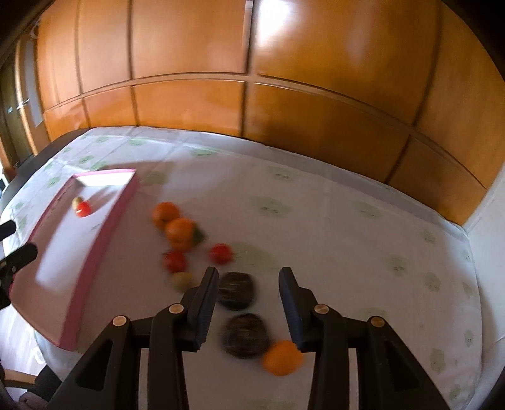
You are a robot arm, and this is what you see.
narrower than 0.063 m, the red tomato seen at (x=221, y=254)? yes
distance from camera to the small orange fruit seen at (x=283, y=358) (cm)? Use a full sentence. Measured from the camera, the small orange fruit seen at (x=283, y=358) is 14.0 cm away.
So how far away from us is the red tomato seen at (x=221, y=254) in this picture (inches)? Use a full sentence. Relative to the camera, the red tomato seen at (x=221, y=254) sits at a depth of 8.6 in.
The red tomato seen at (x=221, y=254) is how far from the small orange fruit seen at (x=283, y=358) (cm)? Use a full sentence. The distance of the small orange fruit seen at (x=283, y=358) from the red tomato seen at (x=221, y=254) is about 13.1 cm.
